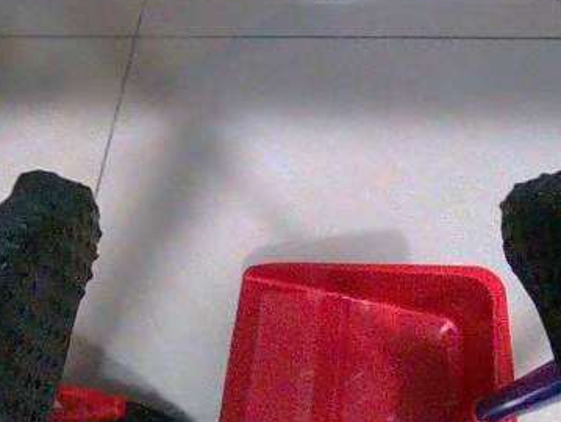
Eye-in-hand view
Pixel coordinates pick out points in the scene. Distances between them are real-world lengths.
The straight-line distance between the spot at pixel (72,247) and the spot at pixel (368,344) is 56 centimetres.
The spot at pixel (453,354) appears at a camera distance of 61 centimetres.
The camera is separated from the spot at pixel (541,21) by 75 centimetres.
Between the spot at pixel (461,169) and the spot at pixel (5,72), the one that comes first in depth is the spot at pixel (461,169).
The 3D distance between the spot at pixel (541,21) and the spot at pixel (49,133) comes to 62 centimetres.
